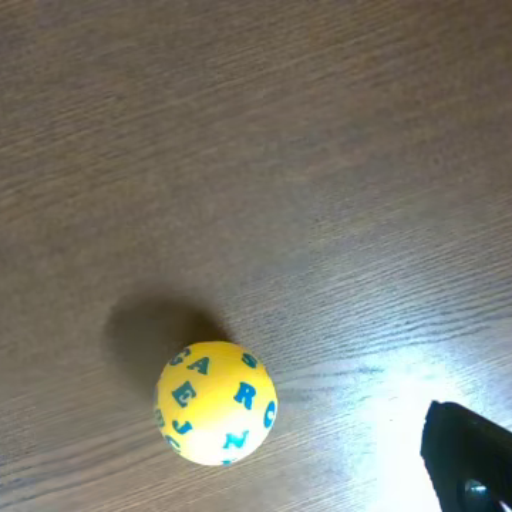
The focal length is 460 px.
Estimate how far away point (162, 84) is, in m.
0.259
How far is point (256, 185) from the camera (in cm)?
27.3
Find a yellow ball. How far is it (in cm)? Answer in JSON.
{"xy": [215, 398], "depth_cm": 22.7}
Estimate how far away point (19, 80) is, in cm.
25.1
